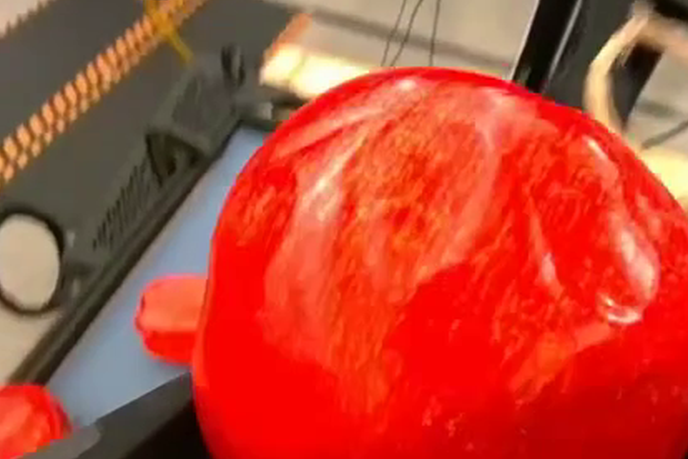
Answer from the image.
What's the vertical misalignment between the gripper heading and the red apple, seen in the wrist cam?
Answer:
Up 0.030 metres.
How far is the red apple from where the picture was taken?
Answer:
0.063 metres.
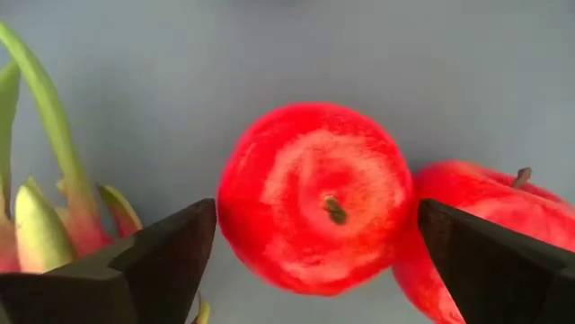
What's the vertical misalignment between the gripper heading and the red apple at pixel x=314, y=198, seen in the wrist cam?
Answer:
Up 0.015 metres.
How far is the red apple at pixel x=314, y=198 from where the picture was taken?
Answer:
0.090 metres.
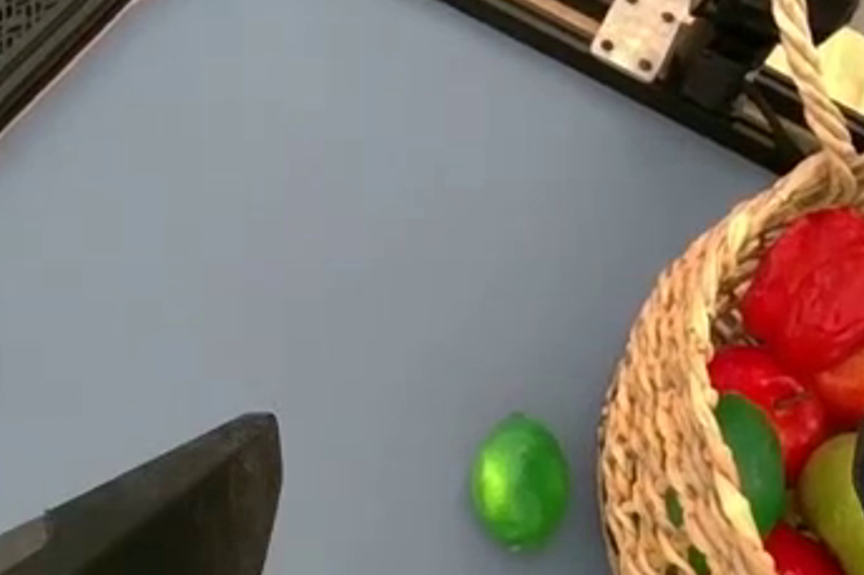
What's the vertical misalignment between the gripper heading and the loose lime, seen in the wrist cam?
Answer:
Down 0.159 metres.
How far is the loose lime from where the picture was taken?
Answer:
0.405 metres.
